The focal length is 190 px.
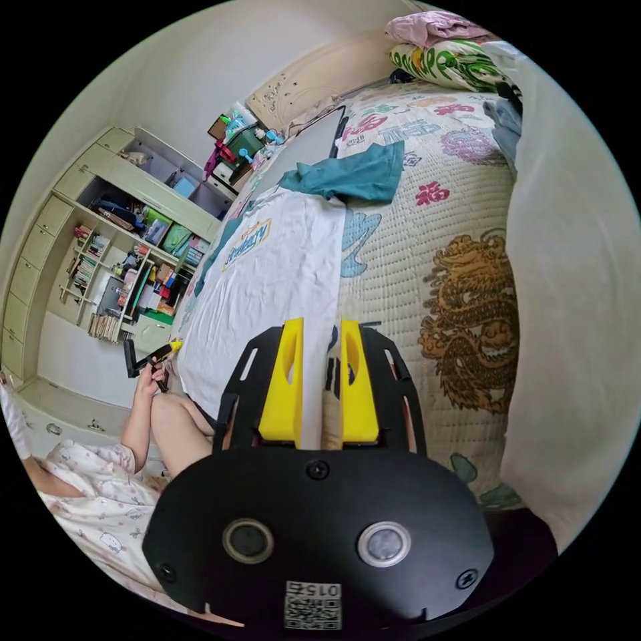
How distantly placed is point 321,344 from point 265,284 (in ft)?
0.90

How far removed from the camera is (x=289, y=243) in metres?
0.53

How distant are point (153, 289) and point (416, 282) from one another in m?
5.06

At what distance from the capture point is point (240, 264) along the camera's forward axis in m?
0.72

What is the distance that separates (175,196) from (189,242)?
4.082ft

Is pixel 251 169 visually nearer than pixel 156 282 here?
Yes

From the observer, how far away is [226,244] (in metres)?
1.02

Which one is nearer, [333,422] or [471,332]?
[471,332]

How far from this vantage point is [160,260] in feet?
10.54

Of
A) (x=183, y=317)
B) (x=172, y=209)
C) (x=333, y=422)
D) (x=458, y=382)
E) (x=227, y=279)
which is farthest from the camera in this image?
(x=172, y=209)

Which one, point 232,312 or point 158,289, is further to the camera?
point 158,289

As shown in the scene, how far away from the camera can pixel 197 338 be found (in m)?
0.79

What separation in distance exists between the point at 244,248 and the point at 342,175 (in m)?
0.52

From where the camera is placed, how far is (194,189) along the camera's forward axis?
349.1 centimetres

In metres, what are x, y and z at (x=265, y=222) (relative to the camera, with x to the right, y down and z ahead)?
(-0.222, -0.445, 0.728)

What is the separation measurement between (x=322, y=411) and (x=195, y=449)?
3.008ft

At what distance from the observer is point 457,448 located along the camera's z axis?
0.587ft

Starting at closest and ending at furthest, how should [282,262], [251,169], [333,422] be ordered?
[333,422] < [282,262] < [251,169]

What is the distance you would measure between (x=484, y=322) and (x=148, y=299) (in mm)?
5105

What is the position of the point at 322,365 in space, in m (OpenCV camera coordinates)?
(0.010, 0.077, 0.359)

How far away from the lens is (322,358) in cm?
36.3

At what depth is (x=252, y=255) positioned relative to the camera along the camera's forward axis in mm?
672

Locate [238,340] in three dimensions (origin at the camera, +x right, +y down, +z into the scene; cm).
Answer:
(-23.4, 4.6, 53.2)
